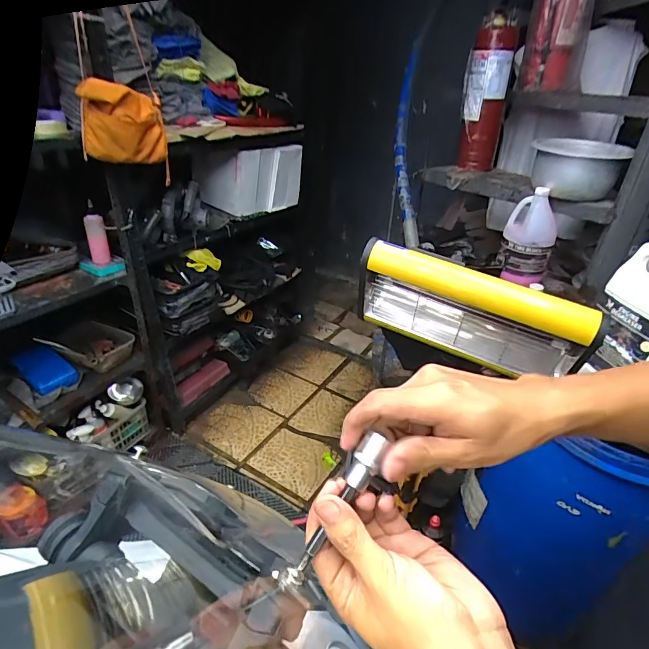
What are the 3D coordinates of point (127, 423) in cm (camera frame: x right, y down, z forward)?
(-72.3, 36.2, 154.4)

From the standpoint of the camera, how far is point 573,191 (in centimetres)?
117.0

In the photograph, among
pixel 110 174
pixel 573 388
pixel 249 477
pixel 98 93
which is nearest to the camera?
pixel 573 388

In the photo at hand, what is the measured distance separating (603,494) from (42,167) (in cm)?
170.8

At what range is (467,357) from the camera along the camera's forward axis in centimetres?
81.6

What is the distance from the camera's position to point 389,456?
26.6 cm

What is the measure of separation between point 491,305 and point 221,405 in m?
1.471

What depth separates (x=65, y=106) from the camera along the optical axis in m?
1.250

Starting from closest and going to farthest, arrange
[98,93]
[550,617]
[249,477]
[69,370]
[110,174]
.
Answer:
[550,617] → [98,93] → [110,174] → [69,370] → [249,477]

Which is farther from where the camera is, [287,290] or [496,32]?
[287,290]

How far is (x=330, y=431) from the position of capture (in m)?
1.803

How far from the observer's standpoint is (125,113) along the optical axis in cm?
108.5

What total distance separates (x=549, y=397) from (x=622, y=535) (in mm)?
772

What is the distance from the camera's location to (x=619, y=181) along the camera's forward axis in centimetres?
116.1

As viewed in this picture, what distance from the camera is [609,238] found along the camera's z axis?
1.165 metres

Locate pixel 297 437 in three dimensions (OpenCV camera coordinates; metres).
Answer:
(-0.115, 0.474, 1.770)

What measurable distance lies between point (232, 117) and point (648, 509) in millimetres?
1643

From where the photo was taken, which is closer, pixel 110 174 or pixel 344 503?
pixel 344 503

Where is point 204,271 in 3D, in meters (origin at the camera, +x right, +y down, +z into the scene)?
(-0.441, -0.195, 1.546)

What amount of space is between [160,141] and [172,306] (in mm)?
541

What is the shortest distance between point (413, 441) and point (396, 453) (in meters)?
0.015

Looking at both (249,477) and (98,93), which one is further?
(249,477)

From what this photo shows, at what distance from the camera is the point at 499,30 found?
51.13 inches
